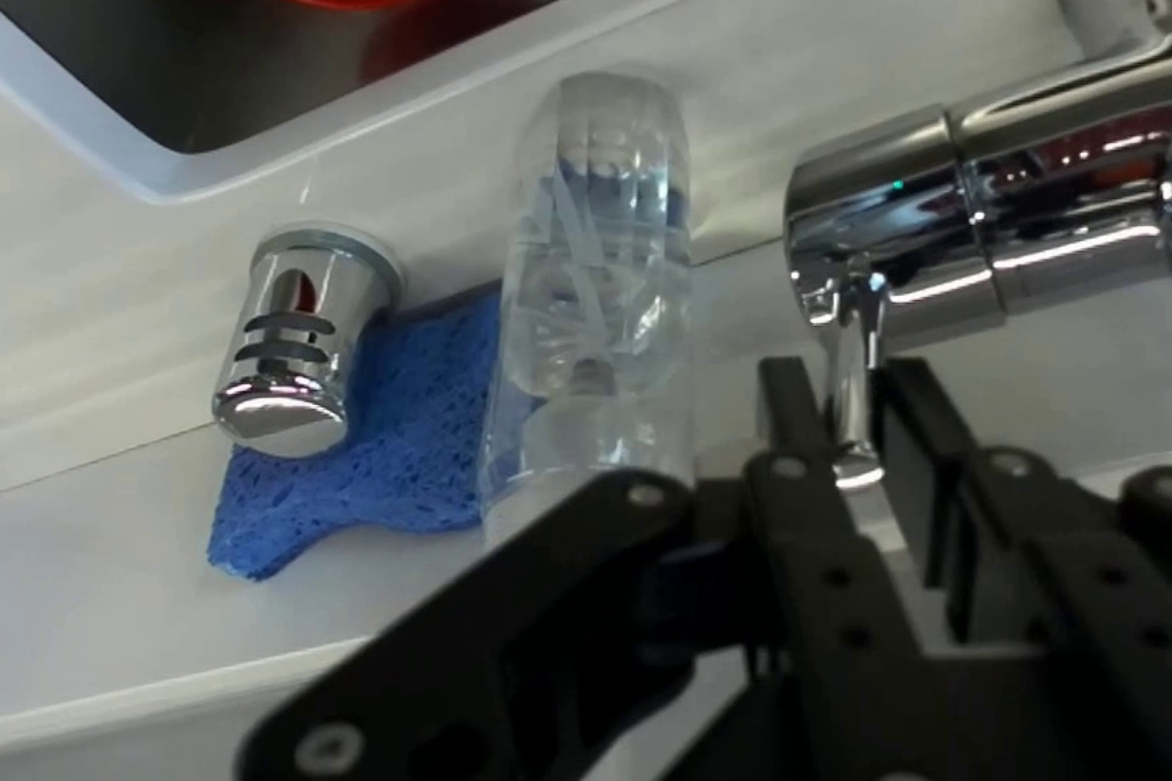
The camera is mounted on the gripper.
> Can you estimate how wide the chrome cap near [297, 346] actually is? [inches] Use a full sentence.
The true width of the chrome cap near [297, 346] is 1.4 in.
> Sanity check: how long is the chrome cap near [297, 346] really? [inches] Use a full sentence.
The maximum extent of the chrome cap near [297, 346] is roughly 2.7 in.
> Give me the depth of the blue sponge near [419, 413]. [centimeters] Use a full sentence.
The camera sees the blue sponge near [419, 413] at a depth of 28.9 cm.
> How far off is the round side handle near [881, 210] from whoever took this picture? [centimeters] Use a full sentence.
Along the camera's viewing axis, the round side handle near [881, 210] is 19.7 cm out.
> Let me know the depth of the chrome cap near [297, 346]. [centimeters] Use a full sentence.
The chrome cap near [297, 346] sits 27.3 cm from the camera.
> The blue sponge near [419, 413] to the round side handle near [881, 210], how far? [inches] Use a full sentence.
Measured in 3D, the distance from the blue sponge near [419, 413] to the round side handle near [881, 210] is 6.1 in.
